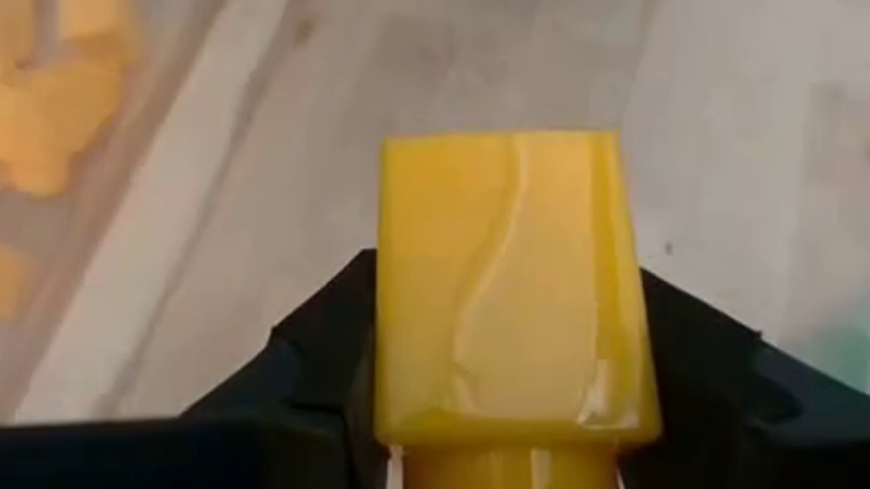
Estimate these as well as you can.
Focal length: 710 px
Tell me how wide the yellow block located at (x=513, y=353) is. Tell me briefly. Maybe 30 millimeters.
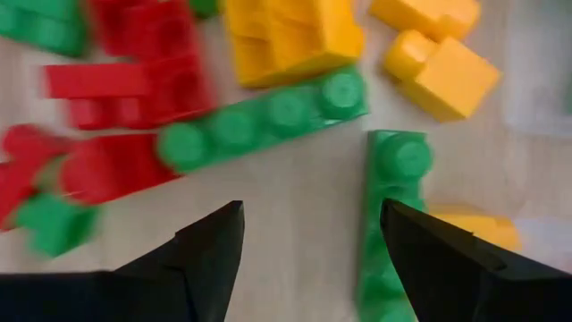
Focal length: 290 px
Tell me how wide the long green studded plastic brick located at (x=251, y=125) is. Tell me briefly. Maybe 28 millimeters.
